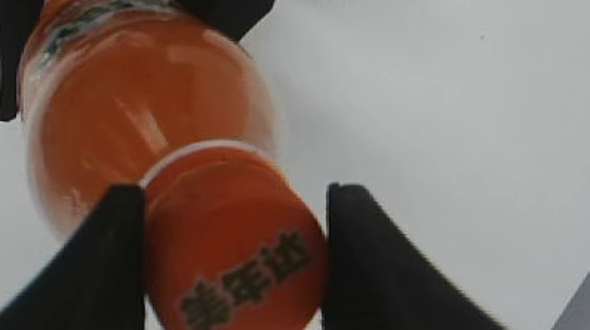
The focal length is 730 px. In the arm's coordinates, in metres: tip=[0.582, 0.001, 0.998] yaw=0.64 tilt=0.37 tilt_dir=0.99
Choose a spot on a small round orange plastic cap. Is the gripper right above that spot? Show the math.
Small round orange plastic cap: pixel (234, 275)
Where the gripper would land: (238, 244)
Offset right in the image ≈ -0.005 m
Offset up in the image ≈ 0.001 m
Image right, in the arm's axes = (cos(yaw), sin(yaw)) = (cos(0.64), sin(0.64)) = (0.802, 0.597)
Image up, in the arm's axes = (-sin(yaw), cos(yaw)) = (-0.597, 0.802)
Move = offset right × image right + offset up × image up = -0.005 × (0.802, 0.597) + 0.001 × (-0.597, 0.802) = (-0.005, -0.002) m
Target = tip + move = (0.582, 0.001) + (-0.005, -0.002) = (0.577, -0.001) m
Length of the move = √((-0.005)² + (-0.002)²) = 0.005 m
Lined up (within 0.02 m)? 0.005 < 0.02, so yes
